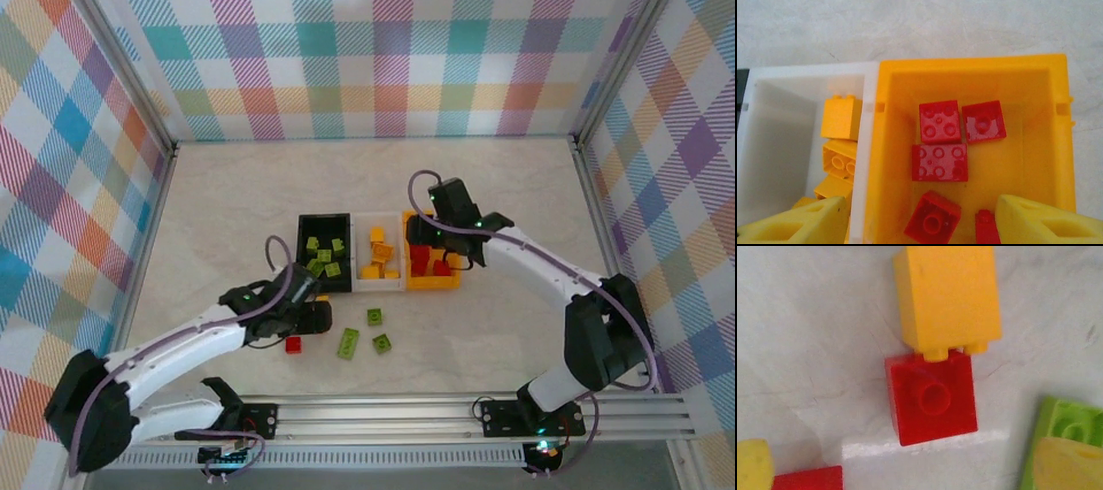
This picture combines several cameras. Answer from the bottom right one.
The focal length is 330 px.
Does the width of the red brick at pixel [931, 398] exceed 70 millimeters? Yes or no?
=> No
